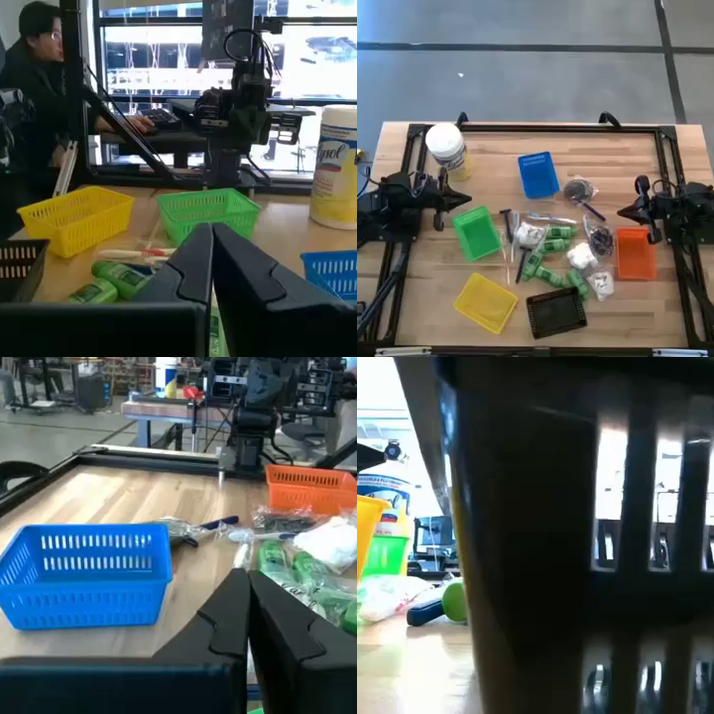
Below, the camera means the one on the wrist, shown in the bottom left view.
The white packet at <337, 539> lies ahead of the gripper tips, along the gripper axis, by 0.33 m.
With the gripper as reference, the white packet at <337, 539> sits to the right.
